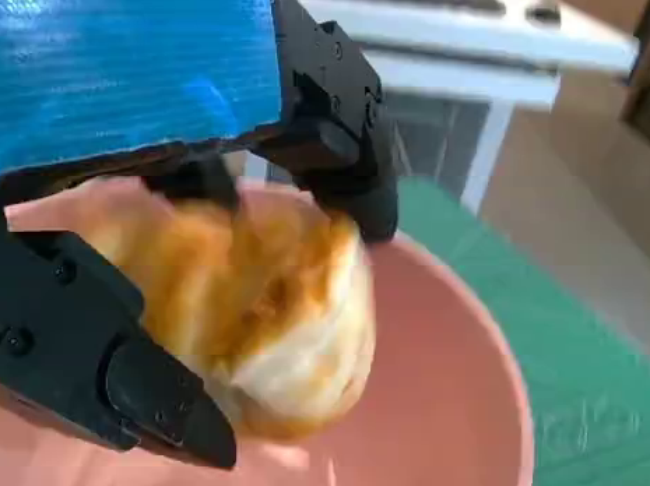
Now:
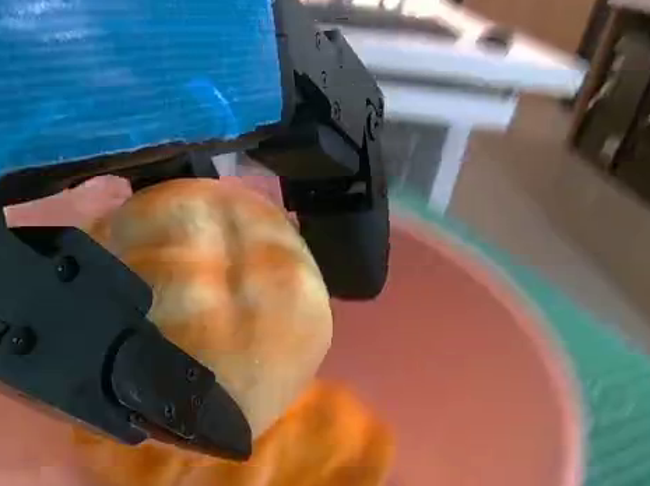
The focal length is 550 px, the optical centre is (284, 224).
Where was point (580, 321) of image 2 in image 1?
[593, 327]
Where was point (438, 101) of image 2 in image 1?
[478, 78]
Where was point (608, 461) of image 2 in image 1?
[598, 476]
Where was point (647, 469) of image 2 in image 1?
out of view
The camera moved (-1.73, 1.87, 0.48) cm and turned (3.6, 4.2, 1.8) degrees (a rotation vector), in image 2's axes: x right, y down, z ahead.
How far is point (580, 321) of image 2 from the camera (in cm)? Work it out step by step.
Match in image 1: (593, 327)
Lens distortion: small
With the camera's turn undone = (593, 327) rotated by (-3.6, -4.2, -1.8) degrees = (549, 350)
Disparity in x = 549 - 580 = -31 px
Pixels from centre = 549 - 284 = 265 px
Depth = (focal length × move right - pixels from centre × move ahead) / disparity = (550 × (-1.73) - 265 × 0.48) / (-31) = (-951.5 - 127.2) / (-31) = -1078.7 / (-31) = 34.8 cm
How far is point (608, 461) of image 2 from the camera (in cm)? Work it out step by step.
Match in image 1: (598, 476)
Lens distortion: small
With the camera's turn undone = (598, 476) rotated by (-3.6, -4.2, -1.8) degrees = (563, 499)
Disparity in x = 563 - 608 = -45 px
Pixels from centre = 563 - 284 = 279 px
Depth = (focal length × move right - pixels from centre × move ahead) / disparity = (550 × (-1.73) - 279 × 0.48) / (-45) = (-951.5 - 133.92) / (-45) = -1085.42 / (-45) = 24.1 cm
